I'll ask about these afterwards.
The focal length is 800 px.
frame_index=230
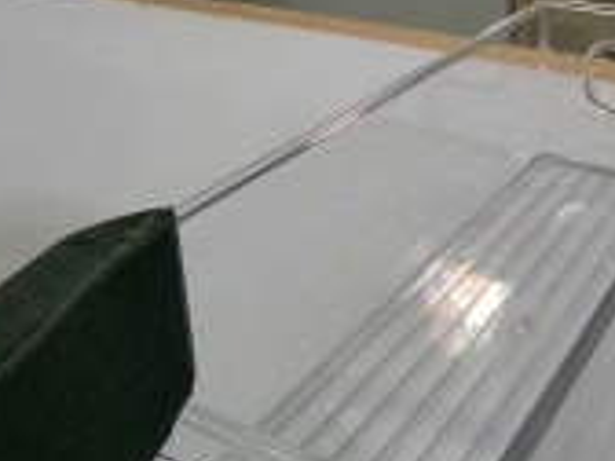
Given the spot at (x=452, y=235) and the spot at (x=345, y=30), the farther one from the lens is the spot at (x=345, y=30).
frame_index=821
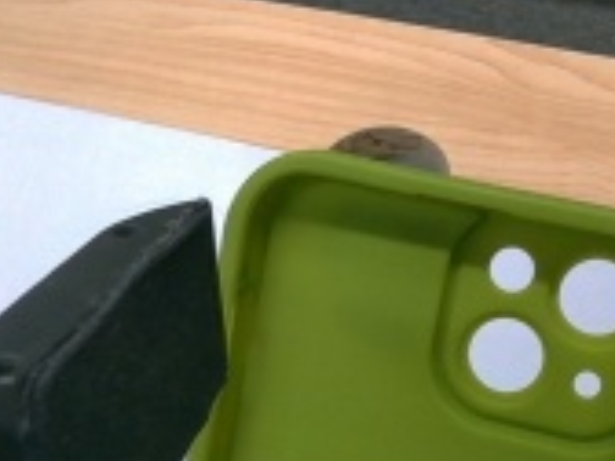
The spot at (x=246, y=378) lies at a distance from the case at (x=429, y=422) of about 33 mm.
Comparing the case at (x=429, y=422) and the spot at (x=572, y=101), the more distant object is the spot at (x=572, y=101).
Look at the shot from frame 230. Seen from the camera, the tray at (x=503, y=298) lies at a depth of 262 mm.
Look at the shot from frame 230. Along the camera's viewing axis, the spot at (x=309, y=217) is 222 mm out.
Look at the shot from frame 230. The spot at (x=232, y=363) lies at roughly 212 mm from the camera.
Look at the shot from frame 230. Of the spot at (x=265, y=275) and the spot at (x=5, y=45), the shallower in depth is the spot at (x=265, y=275).
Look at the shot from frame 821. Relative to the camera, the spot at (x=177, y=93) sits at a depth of 340 mm.
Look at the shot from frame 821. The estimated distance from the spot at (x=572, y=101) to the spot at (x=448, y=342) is 195 mm.
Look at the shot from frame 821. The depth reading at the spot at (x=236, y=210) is 137 mm.
